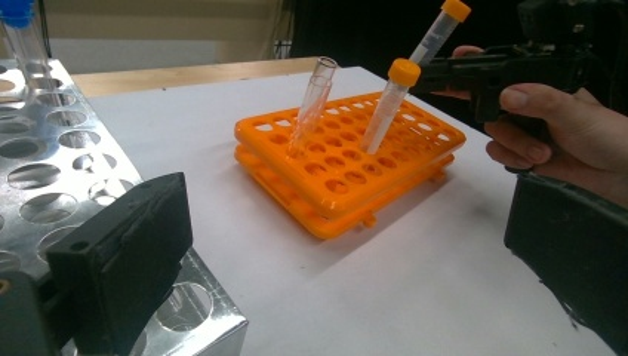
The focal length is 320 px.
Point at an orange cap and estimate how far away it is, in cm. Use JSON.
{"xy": [405, 71], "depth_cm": 22.7}
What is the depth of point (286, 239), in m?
0.249
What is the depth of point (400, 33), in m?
1.222
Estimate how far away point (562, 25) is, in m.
0.232
